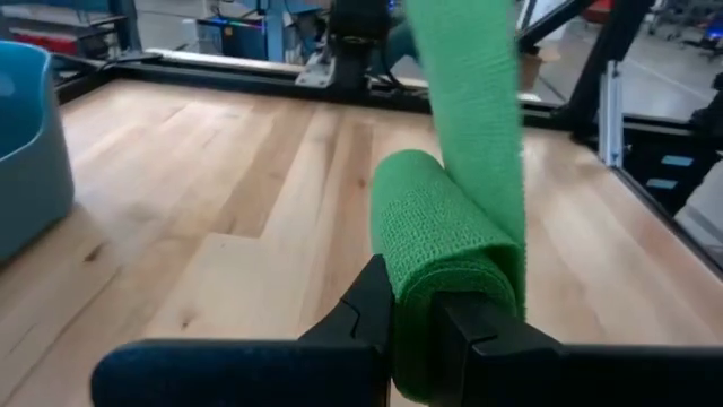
Does point (84,45) or point (70,190) sit farther from the camera? -> point (84,45)
Does point (598,271) or point (357,172) sit farther from the camera? -> point (357,172)
Does point (604,325) or point (312,154) sit farther from the camera? -> point (312,154)
What's the camera's distance to point (240,319)? -> about 9.5 inches
Please give distance of point (240,319) from point (598,271). -> about 11.6 inches
